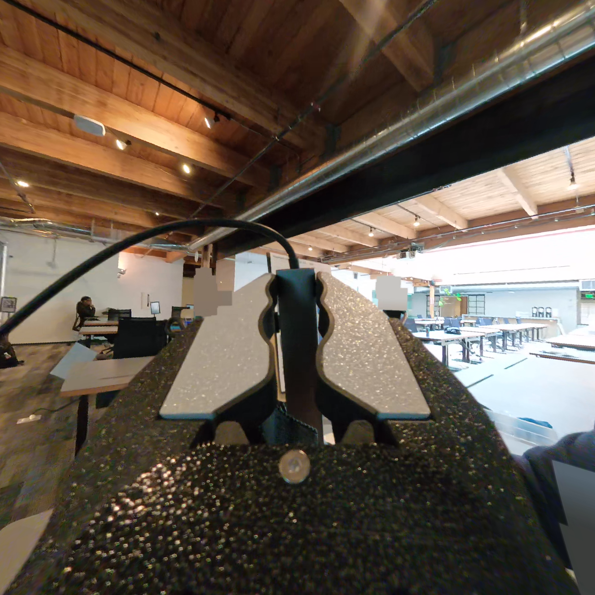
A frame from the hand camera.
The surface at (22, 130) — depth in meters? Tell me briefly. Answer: About 3.16 metres from the camera.
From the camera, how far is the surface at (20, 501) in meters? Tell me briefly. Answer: Approximately 1.46 metres.
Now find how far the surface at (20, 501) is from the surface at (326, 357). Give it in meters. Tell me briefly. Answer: Estimated: 2.44 metres.
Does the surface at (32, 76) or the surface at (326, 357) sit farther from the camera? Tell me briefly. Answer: The farther one is the surface at (32, 76).
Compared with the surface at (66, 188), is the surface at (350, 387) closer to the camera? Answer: Yes.
